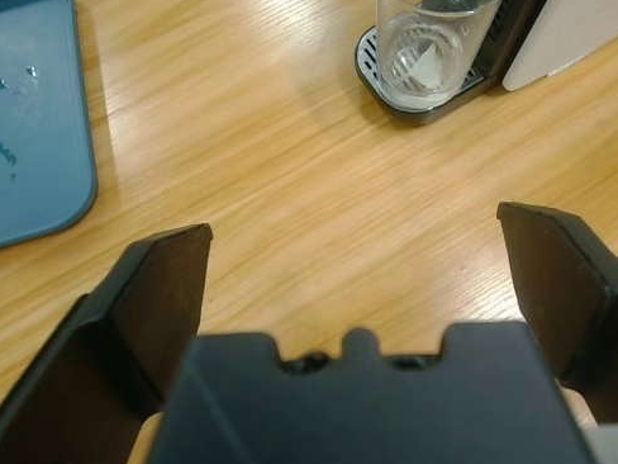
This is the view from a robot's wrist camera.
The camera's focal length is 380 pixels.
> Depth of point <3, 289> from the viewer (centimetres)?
Approximately 28.5 cm
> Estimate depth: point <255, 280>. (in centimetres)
Approximately 26.9 cm
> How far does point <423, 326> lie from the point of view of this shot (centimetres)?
Approximately 24.8 cm
